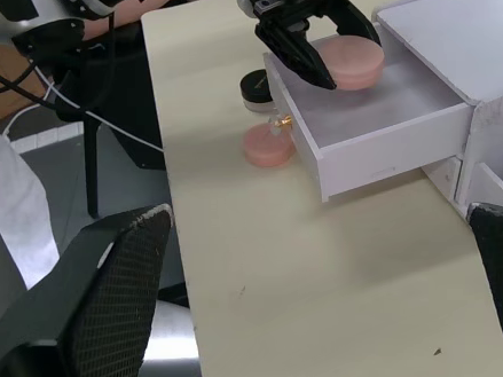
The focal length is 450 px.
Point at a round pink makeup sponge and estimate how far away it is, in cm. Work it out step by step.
Position in the image: (354, 59)
Edge pixels: (325, 63), (384, 63)
Span in pixels = 384 - 325 = 59 px
Actual span ~ 4.5 cm
Depth = focal length * actual span / span in pixels = 450 * 4.5 / 59 = 34.3 cm
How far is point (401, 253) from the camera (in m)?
0.368
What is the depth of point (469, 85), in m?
0.322
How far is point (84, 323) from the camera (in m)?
0.062
